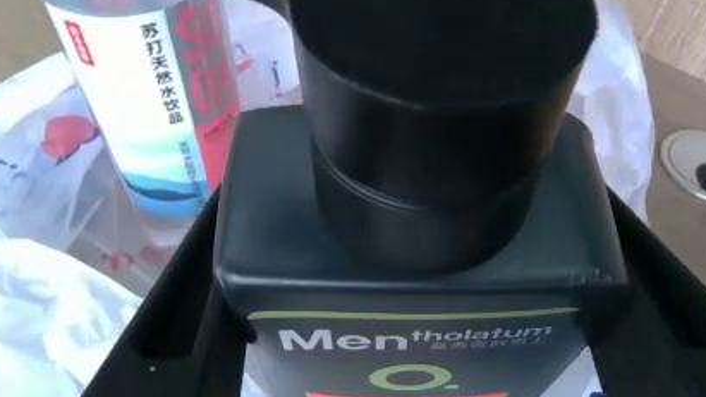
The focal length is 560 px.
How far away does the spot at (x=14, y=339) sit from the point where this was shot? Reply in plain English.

Approximately 15.3 centimetres.

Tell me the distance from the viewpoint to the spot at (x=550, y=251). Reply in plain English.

I'd estimate 8.1 centimetres.

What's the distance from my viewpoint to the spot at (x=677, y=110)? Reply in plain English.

Around 33.9 centimetres.

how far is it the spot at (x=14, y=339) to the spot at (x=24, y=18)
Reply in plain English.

Close to 29.1 centimetres.

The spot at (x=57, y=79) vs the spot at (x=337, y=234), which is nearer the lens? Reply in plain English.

It looks like the spot at (x=337, y=234) is nearer.

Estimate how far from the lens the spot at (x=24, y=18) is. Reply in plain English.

Close to 36.5 centimetres.

